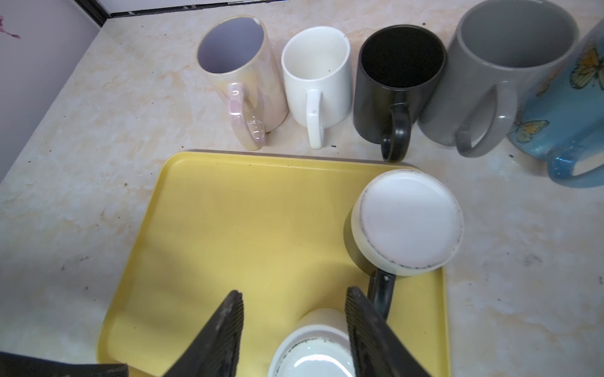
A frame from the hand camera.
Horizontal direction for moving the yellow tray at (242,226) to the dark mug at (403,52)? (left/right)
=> right
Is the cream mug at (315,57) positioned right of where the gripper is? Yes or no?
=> yes
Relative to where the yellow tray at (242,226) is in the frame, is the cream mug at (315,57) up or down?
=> up
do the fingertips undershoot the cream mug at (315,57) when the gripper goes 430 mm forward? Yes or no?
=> no
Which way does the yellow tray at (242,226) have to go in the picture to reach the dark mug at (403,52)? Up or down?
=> up
